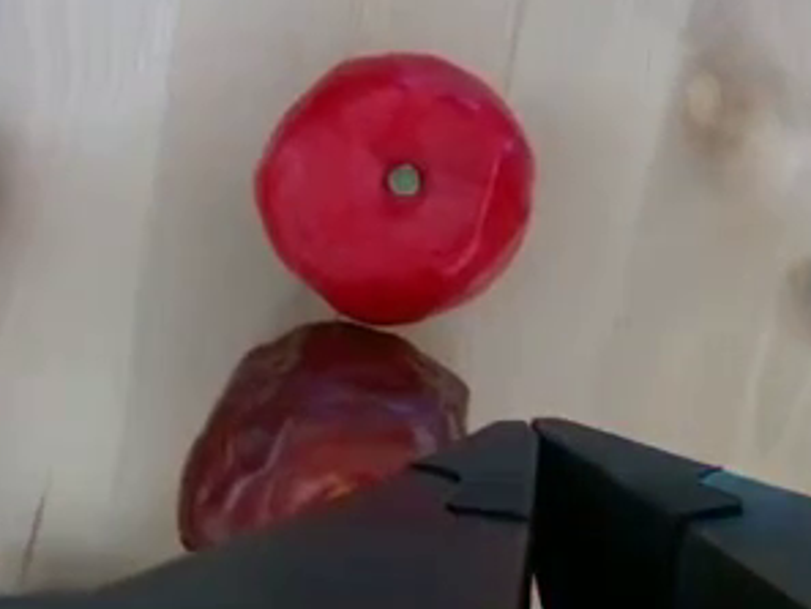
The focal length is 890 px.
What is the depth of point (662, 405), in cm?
28.6
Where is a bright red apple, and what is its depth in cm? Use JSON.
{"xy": [391, 189], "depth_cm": 20.5}
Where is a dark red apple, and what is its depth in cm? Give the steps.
Location: (320, 424)
Edge pixels: (183, 471), (434, 363)
Apparent size = √((434 - 183)² + (471 - 363)²) = 273 px
Physical size ≈ 6.3 cm
Depth = focal length · physical size / apparent size = 890 · 6.3 / 273 = 20.5 cm
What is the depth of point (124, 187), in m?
0.254
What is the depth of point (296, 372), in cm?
20.5
